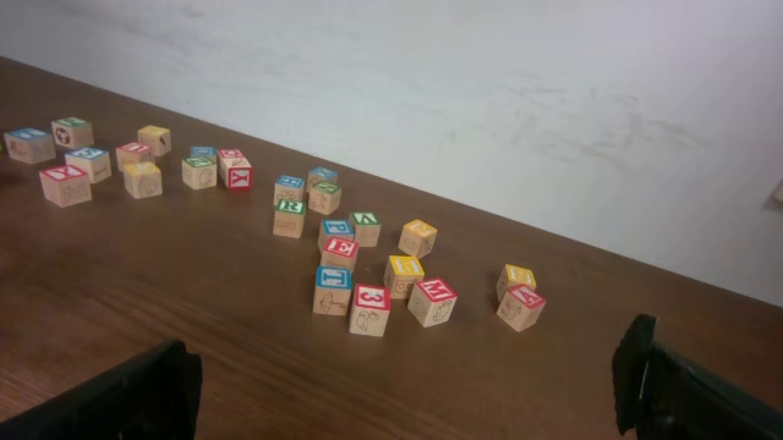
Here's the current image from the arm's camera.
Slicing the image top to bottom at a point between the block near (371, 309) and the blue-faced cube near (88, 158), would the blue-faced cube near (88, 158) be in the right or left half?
left
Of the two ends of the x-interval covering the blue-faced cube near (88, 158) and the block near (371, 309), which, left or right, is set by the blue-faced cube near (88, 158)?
left
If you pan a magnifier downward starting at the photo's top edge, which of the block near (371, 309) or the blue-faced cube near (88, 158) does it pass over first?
the blue-faced cube
